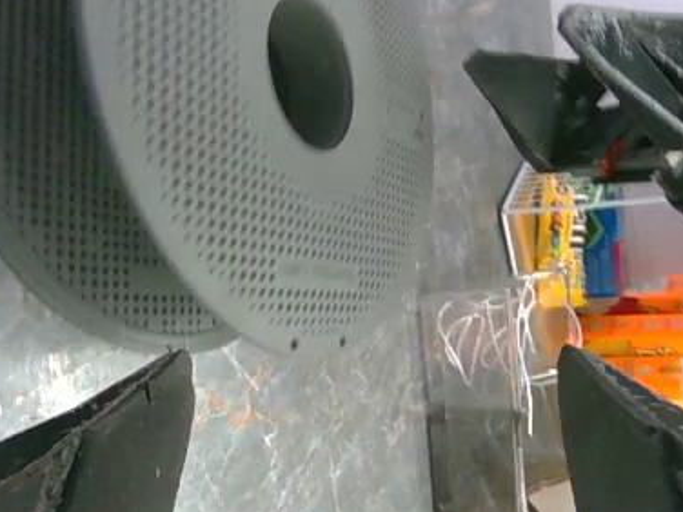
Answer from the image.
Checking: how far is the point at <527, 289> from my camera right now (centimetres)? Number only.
46.9
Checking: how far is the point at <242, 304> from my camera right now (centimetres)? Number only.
21.0
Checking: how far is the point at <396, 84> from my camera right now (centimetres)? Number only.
30.6
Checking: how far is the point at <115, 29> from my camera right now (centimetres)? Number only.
17.4
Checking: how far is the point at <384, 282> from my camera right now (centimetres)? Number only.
28.6
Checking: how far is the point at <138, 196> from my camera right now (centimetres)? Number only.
17.8
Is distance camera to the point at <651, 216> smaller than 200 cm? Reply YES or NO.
YES.
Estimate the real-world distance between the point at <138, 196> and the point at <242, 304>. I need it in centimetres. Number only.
4.8
